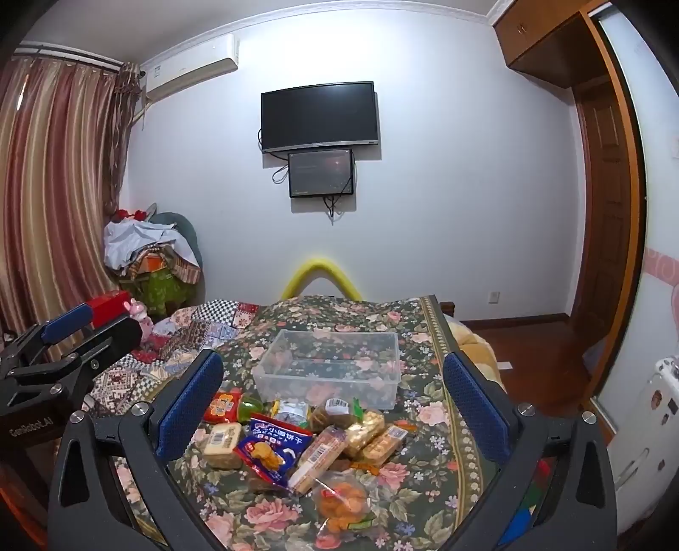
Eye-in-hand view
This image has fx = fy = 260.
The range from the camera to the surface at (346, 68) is 131 centimeters.
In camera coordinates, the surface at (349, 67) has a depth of 131 centimeters.
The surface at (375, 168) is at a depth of 152 centimeters.
